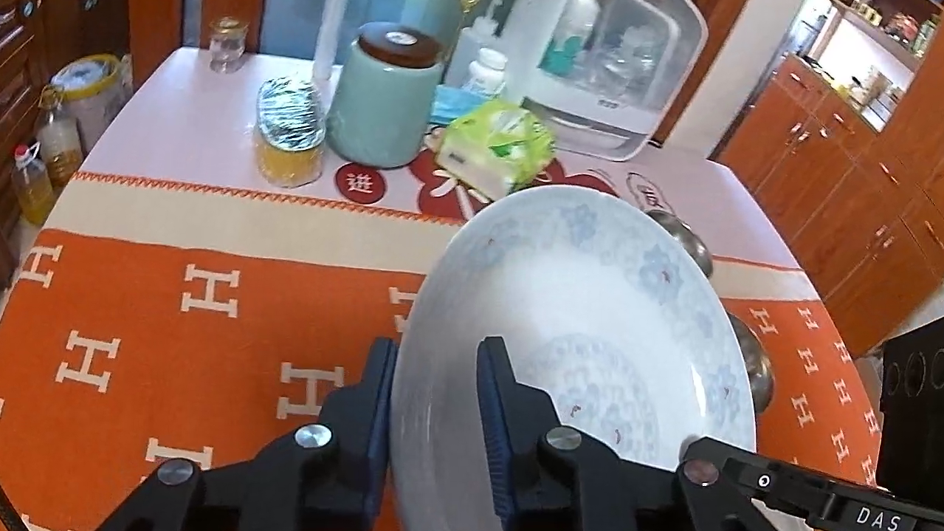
What is the distance between the big plate at column 604, row 314 and the jar at column 382, row 101, measured point to point? -> Straight line: 32.6 cm.
How wide does the hand have to open to take the jar at column 382, row 101? -> Around 9.9 cm across.
please estimate depth for the big plate -> About 17.8 cm from the camera.
How far is the jar at column 382, row 101 from where the picture was taken? -> Estimated at 43.2 cm.
